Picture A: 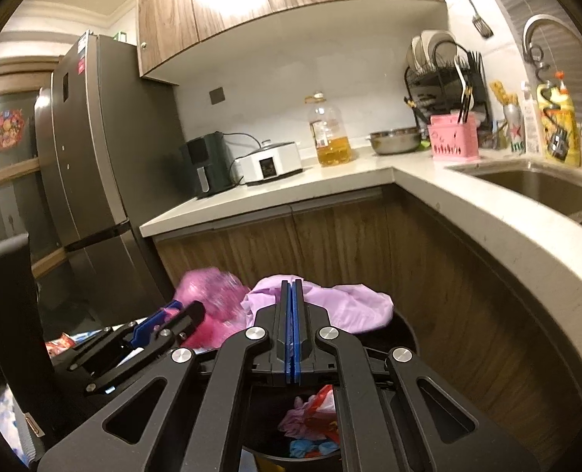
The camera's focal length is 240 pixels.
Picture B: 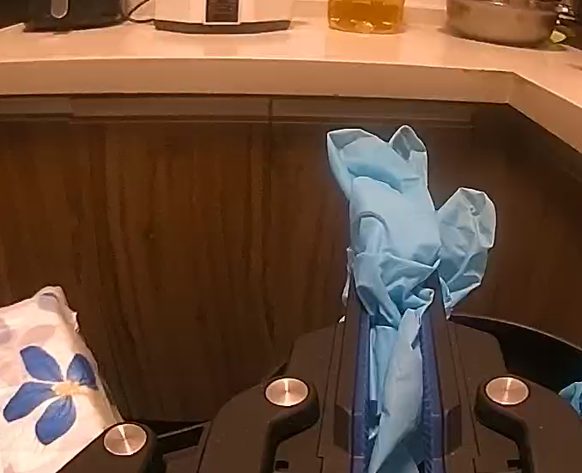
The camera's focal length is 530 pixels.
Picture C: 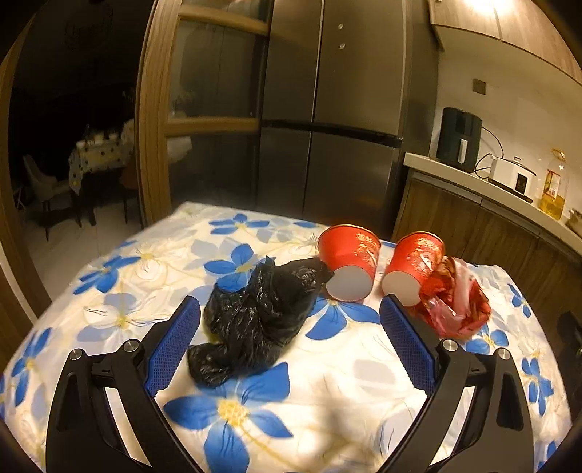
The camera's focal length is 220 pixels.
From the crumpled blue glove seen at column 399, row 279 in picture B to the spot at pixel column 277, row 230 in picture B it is 70 cm.
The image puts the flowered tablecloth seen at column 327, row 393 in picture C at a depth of 14 cm.
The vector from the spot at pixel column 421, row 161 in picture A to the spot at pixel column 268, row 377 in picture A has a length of 74 cm.
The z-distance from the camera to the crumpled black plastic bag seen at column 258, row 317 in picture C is 15 cm.
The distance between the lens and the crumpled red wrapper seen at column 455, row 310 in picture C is 18 cm.
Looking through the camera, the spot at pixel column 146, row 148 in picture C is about 75 cm away.
